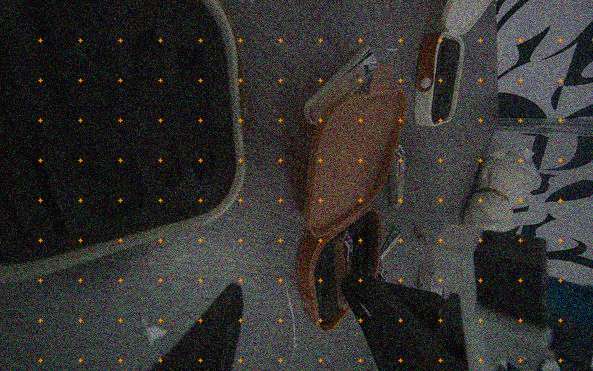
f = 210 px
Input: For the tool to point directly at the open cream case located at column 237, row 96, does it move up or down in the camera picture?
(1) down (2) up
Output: 2
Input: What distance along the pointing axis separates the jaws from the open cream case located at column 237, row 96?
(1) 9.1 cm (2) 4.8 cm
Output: 2
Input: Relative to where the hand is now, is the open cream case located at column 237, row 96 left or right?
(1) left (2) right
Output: 1
